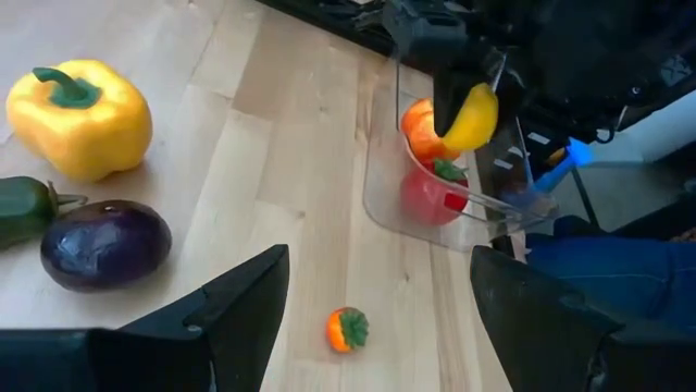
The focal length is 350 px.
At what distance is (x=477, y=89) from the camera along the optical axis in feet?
0.82

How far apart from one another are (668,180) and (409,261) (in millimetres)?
3361

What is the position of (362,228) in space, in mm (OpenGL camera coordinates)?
(11, -28, -356)

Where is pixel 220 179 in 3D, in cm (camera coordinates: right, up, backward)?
(-11.9, 1.9, -32.0)

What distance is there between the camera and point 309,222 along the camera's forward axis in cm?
33.5

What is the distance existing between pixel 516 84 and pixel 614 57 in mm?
89

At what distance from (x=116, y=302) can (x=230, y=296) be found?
0.743 feet

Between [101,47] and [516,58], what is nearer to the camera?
[516,58]

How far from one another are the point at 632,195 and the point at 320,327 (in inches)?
111.09

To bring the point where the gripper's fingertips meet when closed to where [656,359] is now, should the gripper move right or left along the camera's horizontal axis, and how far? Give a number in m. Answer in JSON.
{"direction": "right", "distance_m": 0.033}

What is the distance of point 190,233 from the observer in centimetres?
28.5

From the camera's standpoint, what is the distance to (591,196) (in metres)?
2.13

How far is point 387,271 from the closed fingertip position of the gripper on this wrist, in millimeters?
240

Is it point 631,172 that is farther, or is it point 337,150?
point 631,172

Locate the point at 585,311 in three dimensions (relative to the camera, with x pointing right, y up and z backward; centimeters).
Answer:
(4.4, -2.1, -6.6)

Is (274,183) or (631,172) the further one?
(631,172)

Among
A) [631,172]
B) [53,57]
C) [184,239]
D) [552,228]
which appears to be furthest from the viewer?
[631,172]

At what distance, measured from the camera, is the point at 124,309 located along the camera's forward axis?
241mm

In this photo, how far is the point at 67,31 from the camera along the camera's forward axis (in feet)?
1.09

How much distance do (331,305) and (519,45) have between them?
0.24 meters

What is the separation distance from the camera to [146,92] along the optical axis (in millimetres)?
333

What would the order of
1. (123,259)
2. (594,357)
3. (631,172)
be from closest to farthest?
(594,357)
(123,259)
(631,172)

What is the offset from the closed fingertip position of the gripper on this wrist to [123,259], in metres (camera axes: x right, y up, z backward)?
(-0.149, -0.017, -0.103)

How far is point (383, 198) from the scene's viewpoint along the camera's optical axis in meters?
0.39

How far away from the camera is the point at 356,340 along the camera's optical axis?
0.882 feet

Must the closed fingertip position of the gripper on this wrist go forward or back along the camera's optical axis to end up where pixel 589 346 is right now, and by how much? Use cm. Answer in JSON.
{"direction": "back", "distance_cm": 4.8}

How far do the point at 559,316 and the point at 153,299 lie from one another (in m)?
0.26
